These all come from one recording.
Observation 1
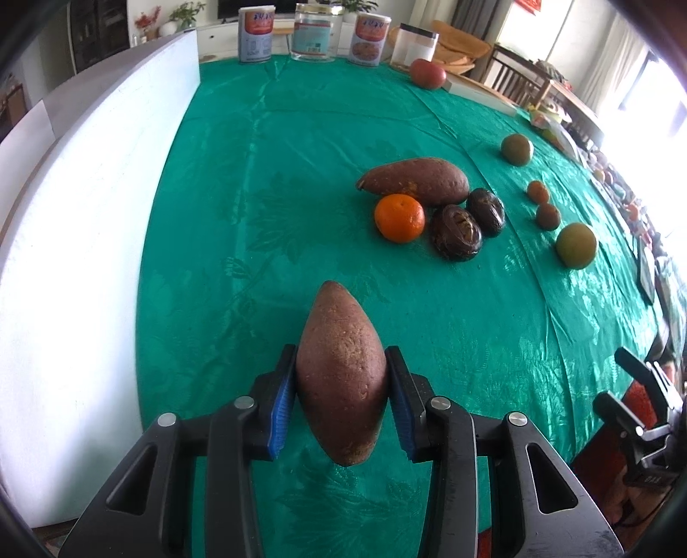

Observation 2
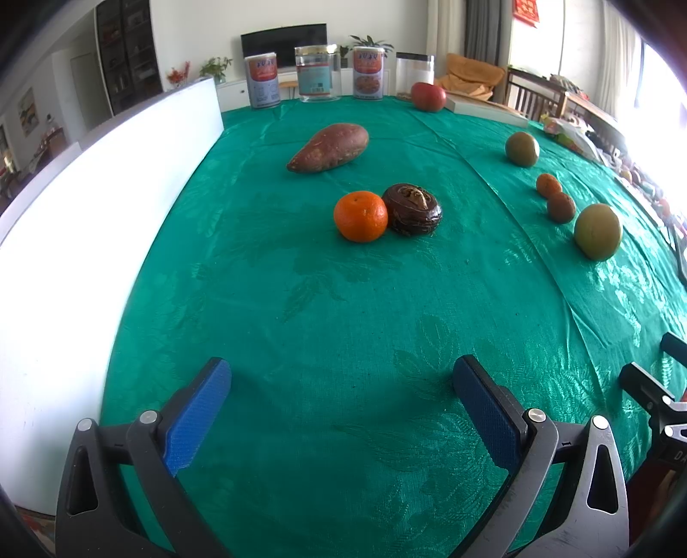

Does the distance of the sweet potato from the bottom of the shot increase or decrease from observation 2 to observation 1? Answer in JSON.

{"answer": "decrease"}

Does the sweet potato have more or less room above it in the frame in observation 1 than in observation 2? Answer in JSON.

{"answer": "more"}

